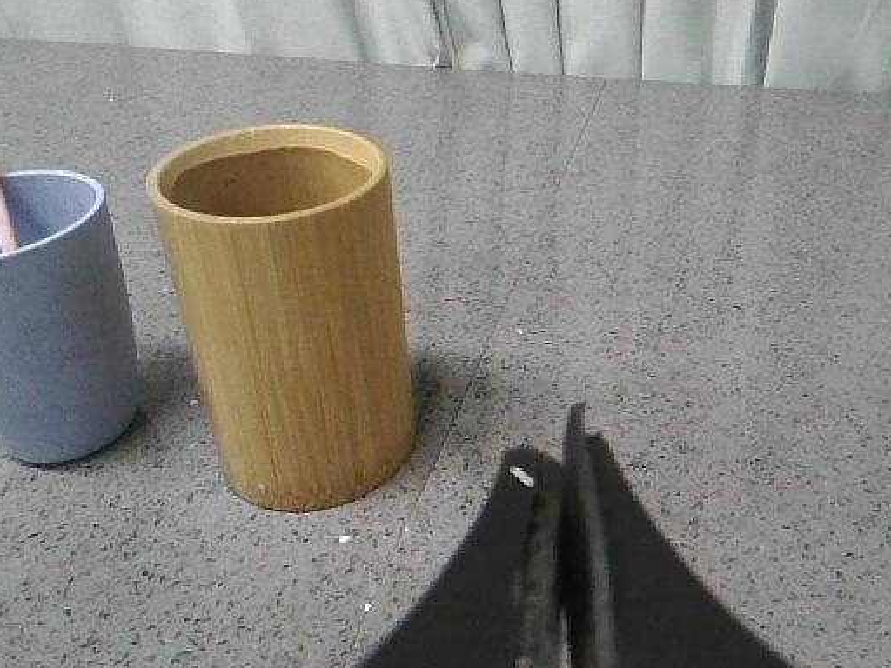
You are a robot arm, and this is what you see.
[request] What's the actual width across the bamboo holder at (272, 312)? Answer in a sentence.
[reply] In reality, the bamboo holder at (272, 312) is 0.077 m wide.
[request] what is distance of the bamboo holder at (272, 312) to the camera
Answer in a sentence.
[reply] The estimated depth of the bamboo holder at (272, 312) from the camera is 0.290 m.
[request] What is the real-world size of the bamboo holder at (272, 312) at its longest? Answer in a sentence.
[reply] In real life, the bamboo holder at (272, 312) is about 0.151 m long.
